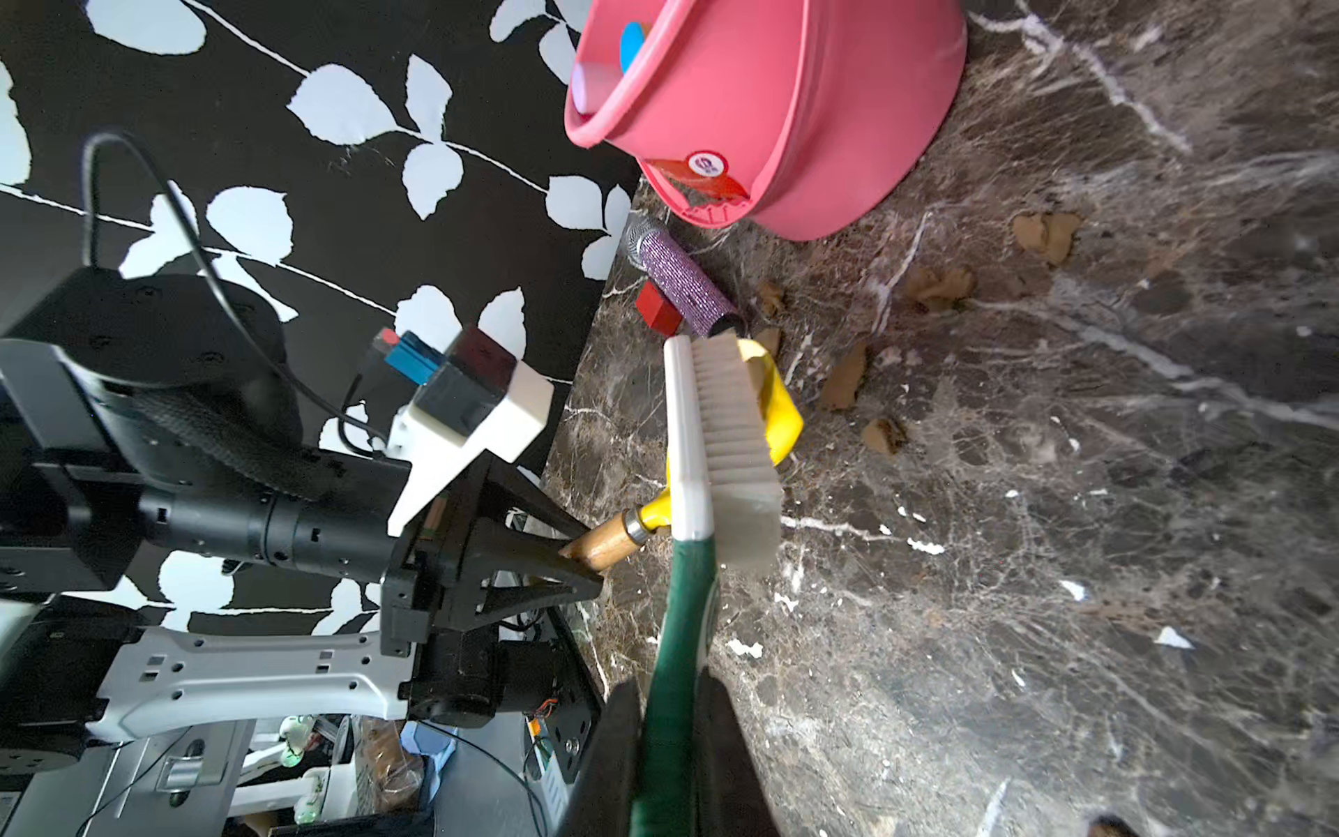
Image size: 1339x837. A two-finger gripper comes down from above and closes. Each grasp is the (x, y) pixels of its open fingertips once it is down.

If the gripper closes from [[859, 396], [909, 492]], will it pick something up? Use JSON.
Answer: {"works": true}

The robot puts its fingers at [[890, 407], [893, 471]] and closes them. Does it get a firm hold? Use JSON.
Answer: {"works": true}

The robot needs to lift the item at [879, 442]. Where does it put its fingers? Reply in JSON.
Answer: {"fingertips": [[875, 401], [900, 480]]}

